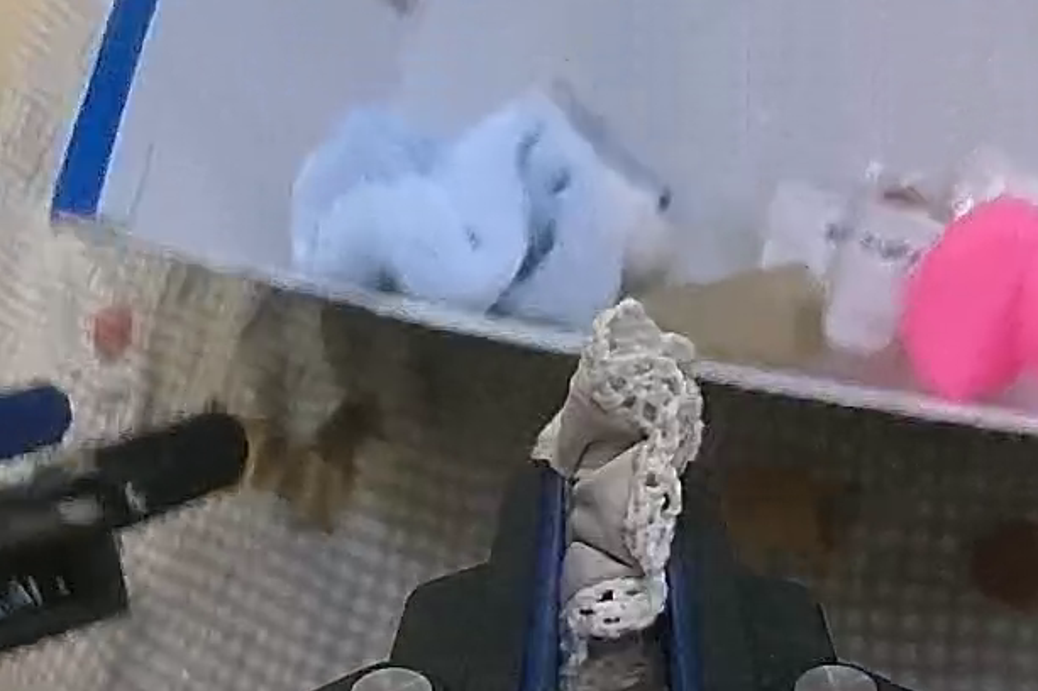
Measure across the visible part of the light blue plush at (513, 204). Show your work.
Physical span ≈ 8.6 cm
Opposite edges: (301, 168), (633, 225)
Span in the image = √((633 − 301)² + (225 − 168)²) = 337 px
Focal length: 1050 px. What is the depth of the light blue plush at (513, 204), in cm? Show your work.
Depth = focal length × physical span / span in the image = 1050 × 8.6 / 337 = 26.8 cm
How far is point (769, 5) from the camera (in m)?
0.311
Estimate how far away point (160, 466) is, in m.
0.195
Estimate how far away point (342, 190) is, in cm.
24.8
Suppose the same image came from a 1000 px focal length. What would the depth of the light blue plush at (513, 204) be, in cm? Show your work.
Depth = focal length × physical span / span in the image = 1000 × 8.6 / 337 = 25.5 cm
